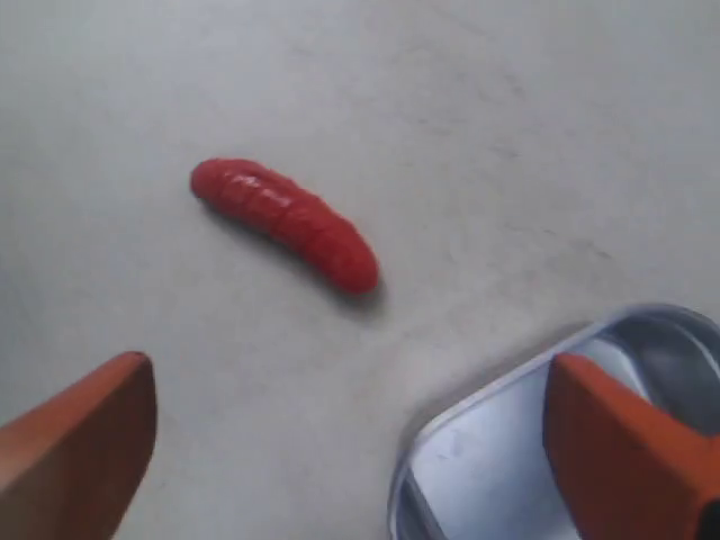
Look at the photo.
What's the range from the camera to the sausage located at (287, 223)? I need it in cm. 23.7 cm.
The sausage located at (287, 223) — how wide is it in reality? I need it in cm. 2.6 cm.
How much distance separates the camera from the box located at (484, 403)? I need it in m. 0.257 m.
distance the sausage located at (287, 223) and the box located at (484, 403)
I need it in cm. 12.3 cm.
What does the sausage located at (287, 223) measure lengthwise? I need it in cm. 9.0 cm.
